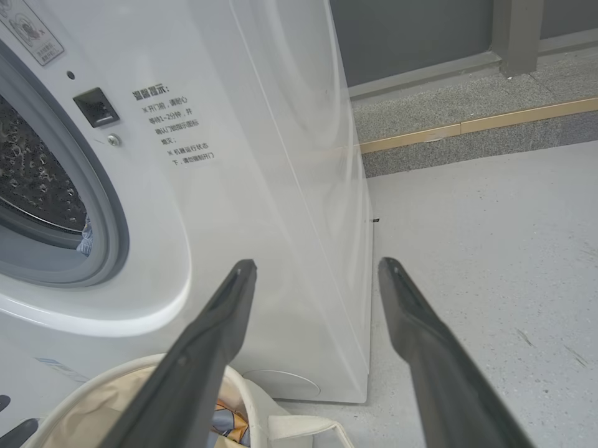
<question>Does the camera see pixel column 551, row 176 at a greater distance than pixel column 32, row 107?</question>
<answer>Yes</answer>
<question>Find the distance between pixel column 172, row 26 and the camera.</question>
<answer>167 mm</answer>
<question>I need to know: is pixel column 483, row 56 over 2300 mm from the camera?</question>
<answer>No</answer>
<question>how far away is pixel column 491, row 228 from the camera in this shot</question>
<answer>694 mm</answer>
<question>If I'm looking through this camera, how far away is pixel column 108, row 61?</question>
<answer>183 mm</answer>
